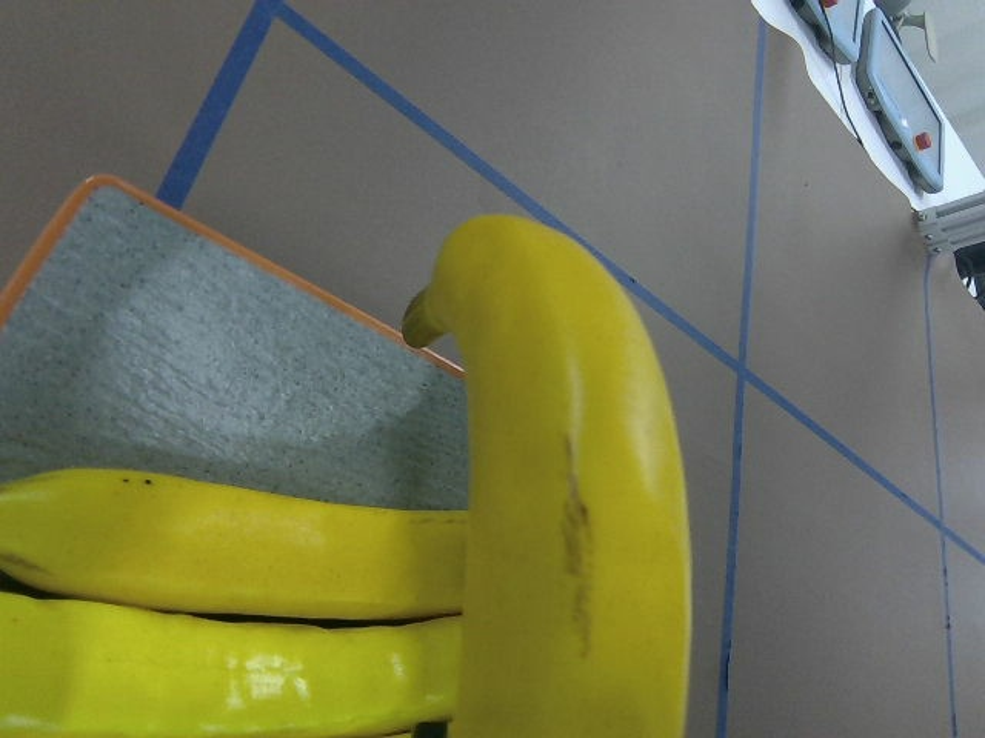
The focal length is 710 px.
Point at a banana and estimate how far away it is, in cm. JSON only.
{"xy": [576, 621], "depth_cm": 10.8}
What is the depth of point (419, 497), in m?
0.263
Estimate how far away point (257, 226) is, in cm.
29.8
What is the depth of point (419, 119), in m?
0.372
